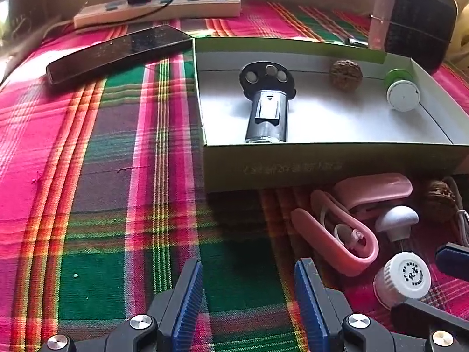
Suppose the pink clip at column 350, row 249 is dragged straight away from the phone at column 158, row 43. Which way does it move in the camera's view, right or left? right
Considering only the phone and the pink clip, is the phone in the background or the foreground? the background
From the viewpoint of someone looking back toward the camera, is the phone on their left or right? right
Using a heat-style depth colormap where near is light and far is dark, would the phone or the pink clip be the darker patch? Answer the pink clip or the phone. the phone
Does hugging the right side of the frame give less or more clearance from the pink clip than hugging the left side? less
